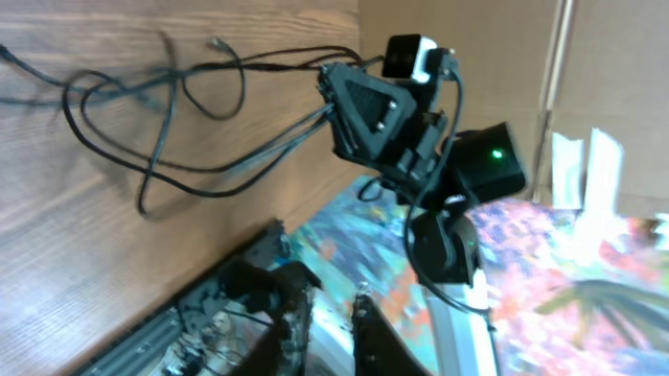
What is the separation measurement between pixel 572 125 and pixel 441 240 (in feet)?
1.872

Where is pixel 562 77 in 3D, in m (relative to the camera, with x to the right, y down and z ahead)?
(0.459, -0.224, 0.679)

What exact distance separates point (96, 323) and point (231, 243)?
0.720 ft

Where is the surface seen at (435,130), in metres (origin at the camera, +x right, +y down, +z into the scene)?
(0.083, -0.049, 0.284)

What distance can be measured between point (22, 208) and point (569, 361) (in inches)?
48.40

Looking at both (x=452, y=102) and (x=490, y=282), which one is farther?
(x=490, y=282)

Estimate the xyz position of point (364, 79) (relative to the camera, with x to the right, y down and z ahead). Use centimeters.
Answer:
(2.2, -8.5, 26.6)

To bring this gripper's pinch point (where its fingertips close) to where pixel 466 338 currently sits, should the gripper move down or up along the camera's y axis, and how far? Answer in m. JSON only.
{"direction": "down", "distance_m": 0.125}

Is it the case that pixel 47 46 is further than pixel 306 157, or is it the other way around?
pixel 306 157

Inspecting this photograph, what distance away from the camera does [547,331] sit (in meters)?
0.937

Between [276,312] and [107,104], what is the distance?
329mm

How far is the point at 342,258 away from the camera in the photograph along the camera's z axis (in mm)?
1250

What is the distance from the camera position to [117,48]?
0.381 metres

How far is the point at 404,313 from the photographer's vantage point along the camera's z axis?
3.915 ft

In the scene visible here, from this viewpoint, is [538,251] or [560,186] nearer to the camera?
[560,186]

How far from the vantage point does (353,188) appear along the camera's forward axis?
3.582ft

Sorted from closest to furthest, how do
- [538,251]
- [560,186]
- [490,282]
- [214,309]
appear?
[214,309] → [560,186] → [538,251] → [490,282]

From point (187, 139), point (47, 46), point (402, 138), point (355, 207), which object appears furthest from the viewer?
point (355, 207)

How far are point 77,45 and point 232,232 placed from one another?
335 mm

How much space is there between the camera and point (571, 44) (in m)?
0.652

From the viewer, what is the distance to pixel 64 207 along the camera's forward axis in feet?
1.180

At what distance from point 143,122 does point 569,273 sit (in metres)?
0.970

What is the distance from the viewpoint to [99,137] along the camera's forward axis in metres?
0.379

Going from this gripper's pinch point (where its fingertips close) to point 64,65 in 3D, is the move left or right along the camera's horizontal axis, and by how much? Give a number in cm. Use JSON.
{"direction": "left", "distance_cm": 27.4}

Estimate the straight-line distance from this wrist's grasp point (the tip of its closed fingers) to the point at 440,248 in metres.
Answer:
0.262

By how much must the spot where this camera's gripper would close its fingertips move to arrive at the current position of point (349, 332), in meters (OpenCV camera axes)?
(0.020, 0.161, 0.363)

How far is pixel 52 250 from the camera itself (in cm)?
35.7
